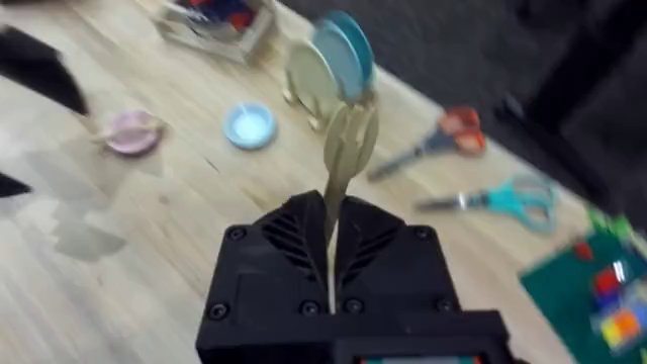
The distance between the camera and the surface at <133, 85> comes out to 25 inches.
In the comparison between the surface at <116, 120> and the surface at <572, 285>, the closer to the camera is the surface at <572, 285>.
The segment joining the surface at <116, 120> and the surface at <425, 128> has a length of 19 inches.
